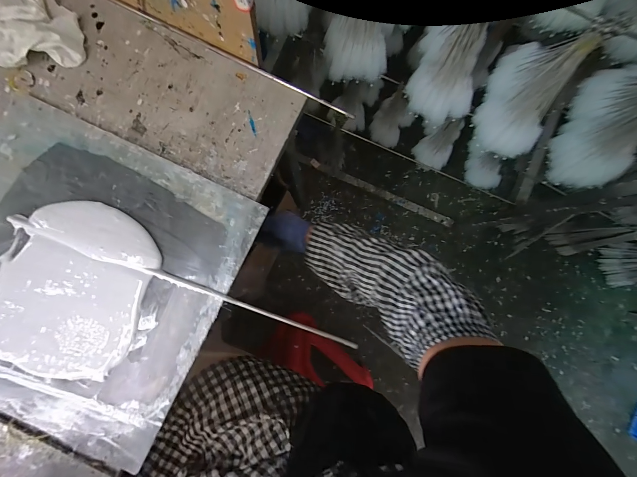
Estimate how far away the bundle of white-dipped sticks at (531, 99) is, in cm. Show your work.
Edges: (589, 30), (504, 158)
Actual size ≈ 23.4 cm
Size in the image = sqrt((589 - 504)^2 + (158 - 30)^2) = 154 px
Focal length ≈ 290 px
Depth = focal length * actual size / size in the image = 290 * 23.4 / 154 = 44.1 cm
